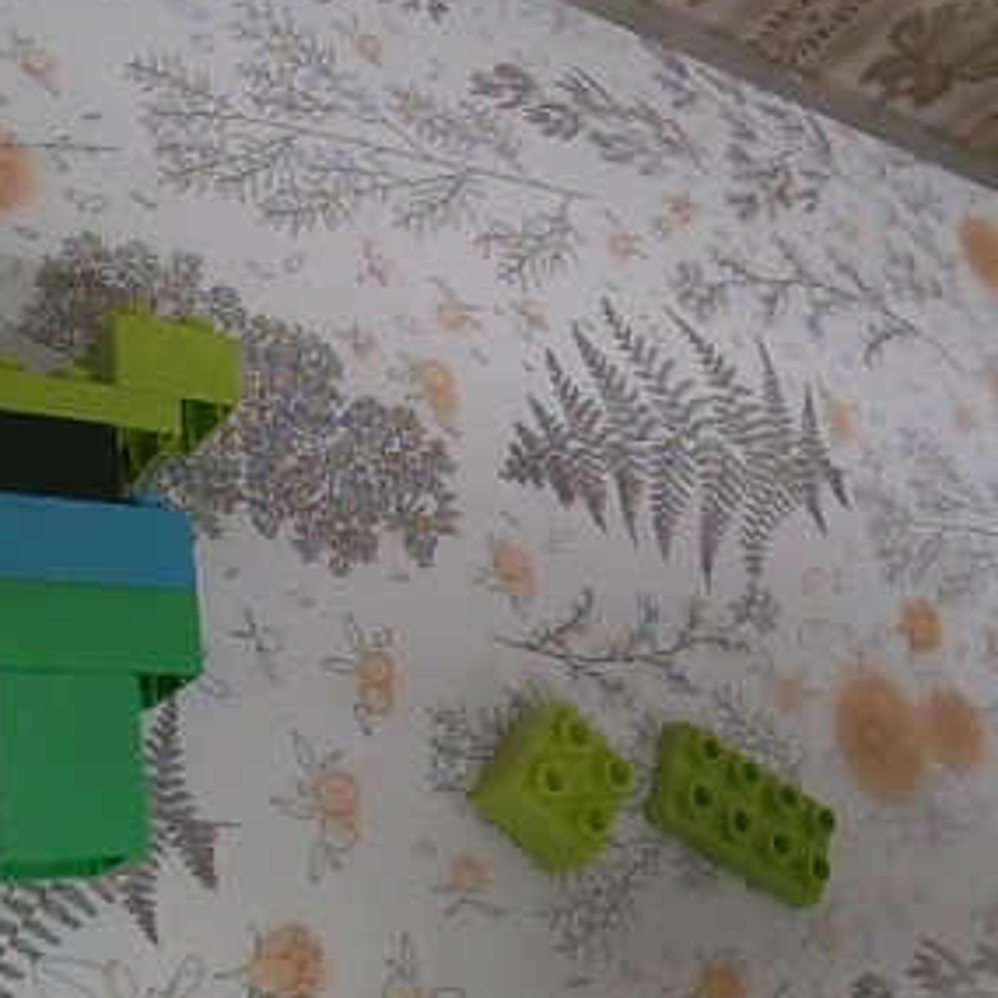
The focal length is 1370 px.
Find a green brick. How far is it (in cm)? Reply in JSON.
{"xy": [47, 744], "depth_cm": 27.3}
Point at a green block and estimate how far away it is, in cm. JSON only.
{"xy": [551, 789], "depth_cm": 35.3}
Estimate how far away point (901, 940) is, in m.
0.432
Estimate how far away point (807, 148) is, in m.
0.550
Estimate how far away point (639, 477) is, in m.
0.436
